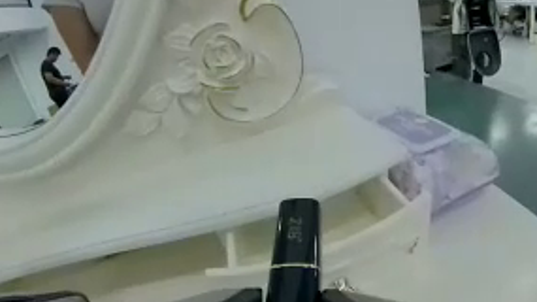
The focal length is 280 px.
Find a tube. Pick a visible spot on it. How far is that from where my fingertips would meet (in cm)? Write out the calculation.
Where the fingertips would meet: pixel (277, 285), depth ≈ 10.7 cm
Tube: pixel (294, 272), depth ≈ 11.3 cm
Forward = object depth - fingertip depth = 11.3 - 10.7 = 0.6 cm
Right of the fingertips ≈ 0.7 cm
Down from the fingertips ≈ -0.3 cm
Distance = √(forward² + right² + down²) = √(0.6² + 0.7² + (-0.3)²) = 1.0 cm
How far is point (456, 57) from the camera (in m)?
3.097
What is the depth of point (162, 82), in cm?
27.9
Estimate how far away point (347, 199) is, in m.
0.288
